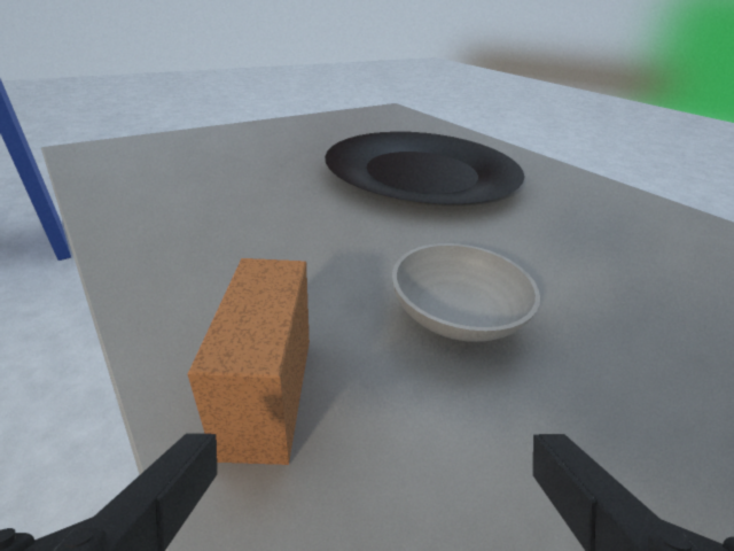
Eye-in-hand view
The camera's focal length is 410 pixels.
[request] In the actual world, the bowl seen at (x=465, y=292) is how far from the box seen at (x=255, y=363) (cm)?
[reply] approximately 18.5cm
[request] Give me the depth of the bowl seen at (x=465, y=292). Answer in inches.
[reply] approximately 11.9in
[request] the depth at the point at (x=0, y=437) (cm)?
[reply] approximately 84.3cm
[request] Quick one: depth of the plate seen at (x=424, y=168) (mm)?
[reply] approximately 506mm
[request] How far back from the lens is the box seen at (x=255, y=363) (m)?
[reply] approximately 0.161m
